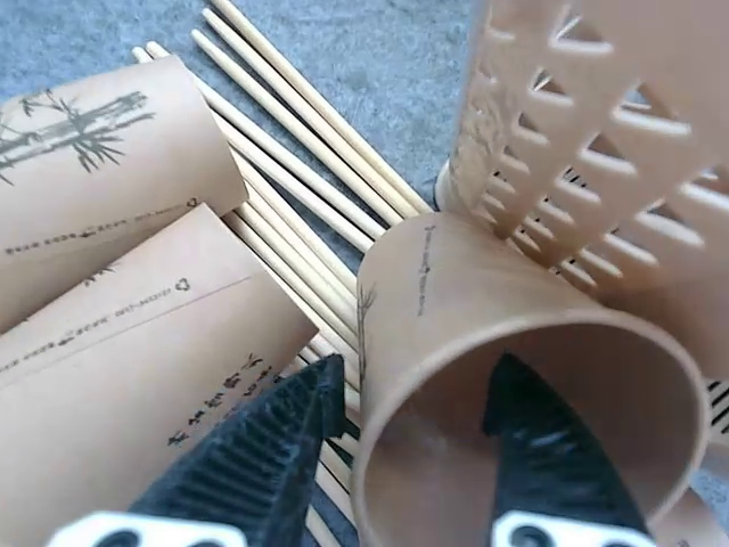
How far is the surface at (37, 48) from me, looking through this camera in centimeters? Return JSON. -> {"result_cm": 22.2}
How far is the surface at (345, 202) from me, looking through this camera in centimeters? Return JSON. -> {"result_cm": 20.0}
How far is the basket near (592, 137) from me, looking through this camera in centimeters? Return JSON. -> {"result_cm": 8.7}
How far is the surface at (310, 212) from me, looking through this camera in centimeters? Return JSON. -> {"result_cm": 20.4}
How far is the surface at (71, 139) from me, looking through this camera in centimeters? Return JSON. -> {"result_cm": 14.3}
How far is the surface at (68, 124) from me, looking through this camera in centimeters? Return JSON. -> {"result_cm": 14.4}
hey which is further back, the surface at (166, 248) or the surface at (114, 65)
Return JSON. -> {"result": "surface at (114, 65)"}
